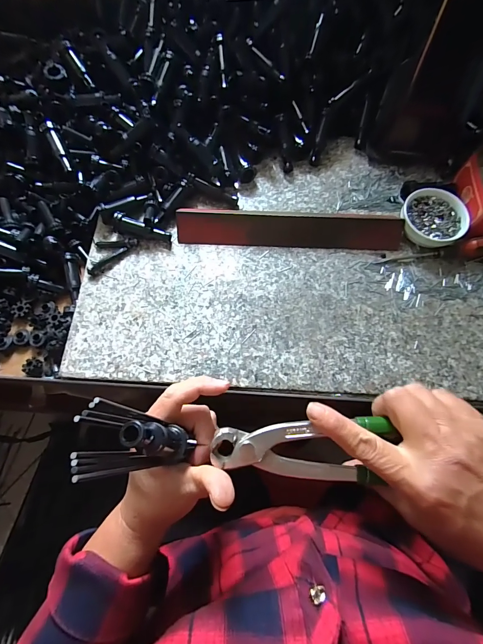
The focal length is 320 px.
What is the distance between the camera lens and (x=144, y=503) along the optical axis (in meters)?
0.23

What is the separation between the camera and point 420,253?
385 mm

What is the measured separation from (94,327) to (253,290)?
0.584ft

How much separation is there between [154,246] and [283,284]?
0.16 m

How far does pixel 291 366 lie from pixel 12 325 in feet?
1.04

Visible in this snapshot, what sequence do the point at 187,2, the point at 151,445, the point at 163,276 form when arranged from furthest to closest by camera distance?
the point at 187,2
the point at 163,276
the point at 151,445

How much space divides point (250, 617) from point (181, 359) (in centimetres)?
21.0

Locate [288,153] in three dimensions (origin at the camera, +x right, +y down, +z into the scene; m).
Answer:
(0.060, -0.220, 0.419)

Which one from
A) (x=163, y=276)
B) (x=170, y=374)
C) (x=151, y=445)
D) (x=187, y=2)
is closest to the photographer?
(x=151, y=445)

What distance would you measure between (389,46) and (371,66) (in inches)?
1.13

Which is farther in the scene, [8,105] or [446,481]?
[8,105]

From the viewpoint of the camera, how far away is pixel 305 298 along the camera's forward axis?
36.1 cm

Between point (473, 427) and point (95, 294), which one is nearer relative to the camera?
point (473, 427)

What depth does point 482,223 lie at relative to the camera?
0.36 metres

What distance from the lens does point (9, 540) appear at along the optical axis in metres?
0.97

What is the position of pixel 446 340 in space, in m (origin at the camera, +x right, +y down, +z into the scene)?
(0.221, 0.020, 0.345)

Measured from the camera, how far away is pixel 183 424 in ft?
0.81

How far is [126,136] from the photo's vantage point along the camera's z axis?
1.246 ft

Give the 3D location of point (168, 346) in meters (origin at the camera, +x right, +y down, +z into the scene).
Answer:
(-0.077, 0.026, 0.341)

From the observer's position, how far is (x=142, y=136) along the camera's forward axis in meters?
0.38

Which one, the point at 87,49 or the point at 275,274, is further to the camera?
the point at 87,49

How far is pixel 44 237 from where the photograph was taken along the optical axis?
0.37m

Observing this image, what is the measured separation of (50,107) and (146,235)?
206 mm
